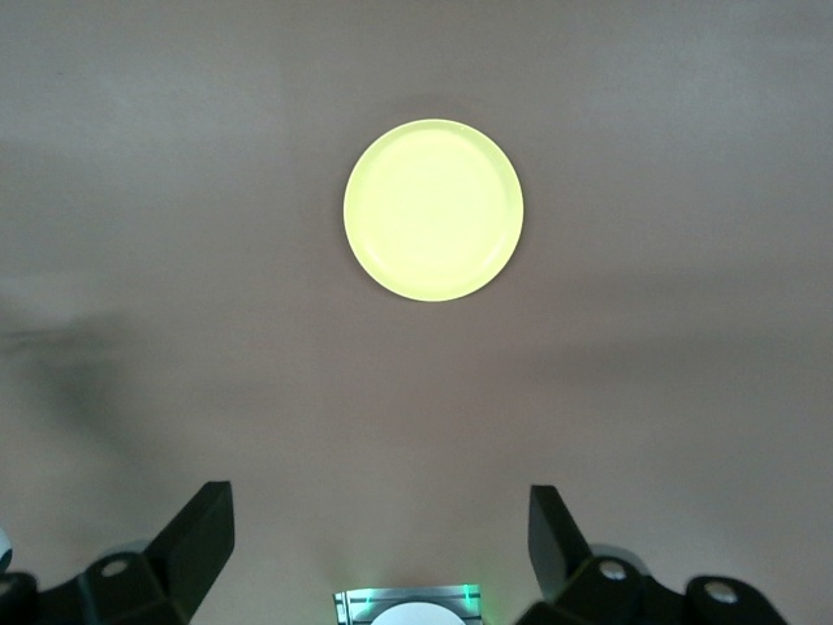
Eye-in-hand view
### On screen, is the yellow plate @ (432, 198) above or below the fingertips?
In the photo, the yellow plate @ (432, 198) is above the fingertips.

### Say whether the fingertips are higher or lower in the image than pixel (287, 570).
The fingertips are higher in the image.

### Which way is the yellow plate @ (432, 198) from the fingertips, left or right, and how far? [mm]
Roughly 28 mm right for the yellow plate @ (432, 198).

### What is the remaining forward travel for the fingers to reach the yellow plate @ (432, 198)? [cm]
The yellow plate @ (432, 198) is 37.6 cm ahead.

